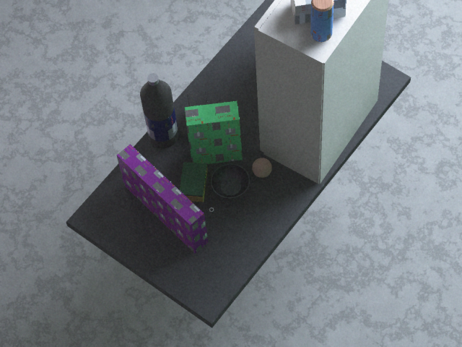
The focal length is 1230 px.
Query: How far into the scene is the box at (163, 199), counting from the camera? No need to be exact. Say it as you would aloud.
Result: eleven feet
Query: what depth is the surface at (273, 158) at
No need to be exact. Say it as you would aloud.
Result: twelve feet
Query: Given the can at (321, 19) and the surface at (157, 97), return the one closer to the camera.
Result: the can at (321, 19)
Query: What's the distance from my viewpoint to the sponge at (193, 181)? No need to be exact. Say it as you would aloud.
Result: eleven feet
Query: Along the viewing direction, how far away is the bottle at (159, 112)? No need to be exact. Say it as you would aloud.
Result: eleven feet
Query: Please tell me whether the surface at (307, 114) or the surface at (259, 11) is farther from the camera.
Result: the surface at (259, 11)
